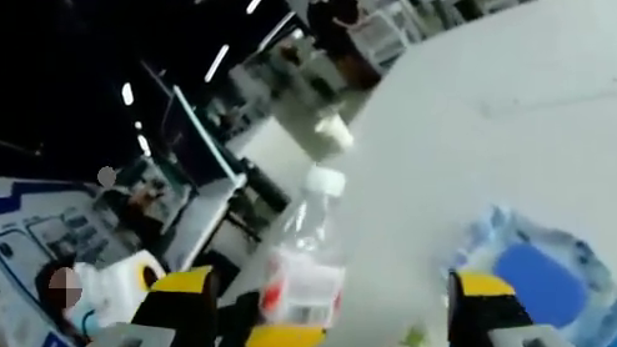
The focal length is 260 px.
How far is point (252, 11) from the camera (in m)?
4.246
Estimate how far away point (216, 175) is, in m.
0.582
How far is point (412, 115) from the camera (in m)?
0.585
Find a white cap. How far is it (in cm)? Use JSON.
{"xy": [322, 180], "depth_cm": 18.4}
